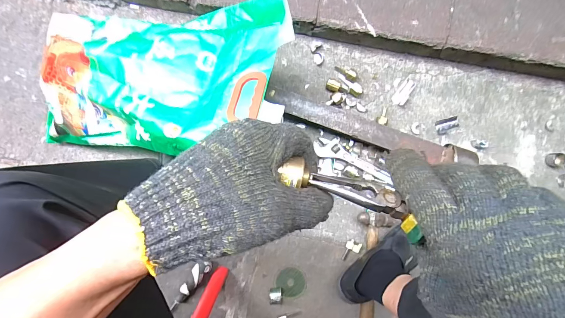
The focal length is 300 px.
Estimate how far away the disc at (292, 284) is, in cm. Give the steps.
Edges: (275, 283), (306, 283)
Real span ≈ 6.9 cm
Span in the image = 306 − 275 = 31 px
Distance from the camera = focal length × real span ÷ span in the image = 300 × 6.9 ÷ 31 = 66.8 cm
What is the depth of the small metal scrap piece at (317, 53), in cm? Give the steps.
Edges: (315, 40), (319, 66)
Real span ≈ 6.1 cm
Span in the image = √((319 − 315)² + (66 − 40)²) = 26 px
Distance from the camera = focal length × real span ÷ span in the image = 300 × 6.1 ÷ 26 = 70.4 cm
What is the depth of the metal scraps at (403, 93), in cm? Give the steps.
Edges: (413, 80), (394, 104)
Real span ≈ 7.3 cm
Span in the image = √((413 − 394)² + (104 − 80)²) = 31 px
Distance from the camera = focal length × real span ÷ span in the image = 300 × 7.3 ÷ 31 = 70.6 cm
